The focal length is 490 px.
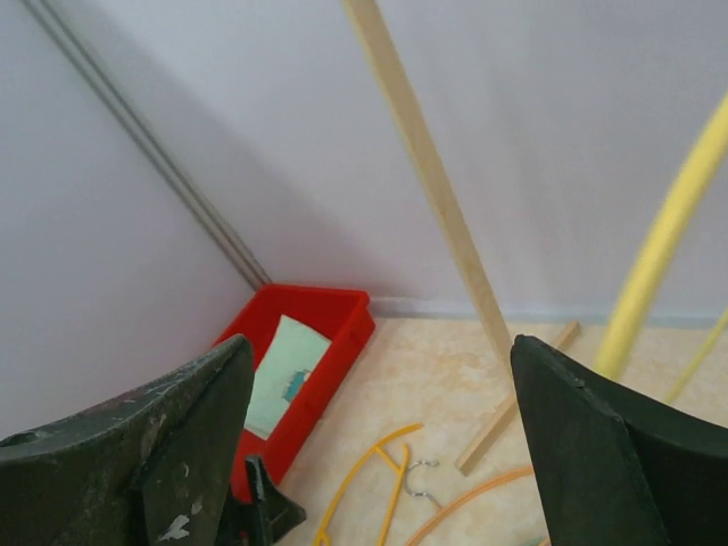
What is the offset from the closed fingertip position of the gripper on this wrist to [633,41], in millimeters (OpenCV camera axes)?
(258, -250, 315)

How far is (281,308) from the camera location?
3.412ft

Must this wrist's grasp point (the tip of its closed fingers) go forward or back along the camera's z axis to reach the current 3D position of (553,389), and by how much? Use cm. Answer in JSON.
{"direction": "back", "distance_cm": 3.9}

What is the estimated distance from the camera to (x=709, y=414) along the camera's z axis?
538mm

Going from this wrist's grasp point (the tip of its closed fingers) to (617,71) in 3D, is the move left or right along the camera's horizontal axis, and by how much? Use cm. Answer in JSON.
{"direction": "right", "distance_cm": 25.6}

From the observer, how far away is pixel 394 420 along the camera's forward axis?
0.743 m

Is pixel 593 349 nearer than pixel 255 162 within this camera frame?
Yes

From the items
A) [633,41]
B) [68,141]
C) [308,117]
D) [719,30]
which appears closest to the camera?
[719,30]

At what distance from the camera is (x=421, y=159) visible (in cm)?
45.3

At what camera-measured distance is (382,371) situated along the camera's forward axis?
0.828m

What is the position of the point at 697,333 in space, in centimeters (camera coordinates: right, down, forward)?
(44.4, 8.1, 61.7)

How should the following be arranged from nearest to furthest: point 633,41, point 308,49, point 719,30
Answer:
1. point 719,30
2. point 633,41
3. point 308,49

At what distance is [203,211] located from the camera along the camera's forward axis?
0.968 metres

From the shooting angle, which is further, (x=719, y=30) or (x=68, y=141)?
(x=68, y=141)

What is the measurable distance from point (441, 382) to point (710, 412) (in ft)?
1.165

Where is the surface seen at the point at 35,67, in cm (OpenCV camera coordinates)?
(-48.7, -30.5, 76.4)

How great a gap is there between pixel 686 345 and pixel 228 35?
736 millimetres

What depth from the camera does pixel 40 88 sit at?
76.9 centimetres

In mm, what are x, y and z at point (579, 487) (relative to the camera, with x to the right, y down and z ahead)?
(43, 43, 95)

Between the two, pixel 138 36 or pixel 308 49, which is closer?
pixel 308 49

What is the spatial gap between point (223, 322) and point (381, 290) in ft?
1.094

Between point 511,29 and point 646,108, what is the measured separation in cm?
16.8

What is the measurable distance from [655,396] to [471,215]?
1.120ft

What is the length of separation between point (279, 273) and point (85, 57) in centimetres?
50.2

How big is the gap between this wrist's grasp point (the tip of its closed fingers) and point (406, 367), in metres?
0.679

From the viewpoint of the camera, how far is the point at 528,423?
130mm

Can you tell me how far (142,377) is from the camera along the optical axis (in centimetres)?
88.8
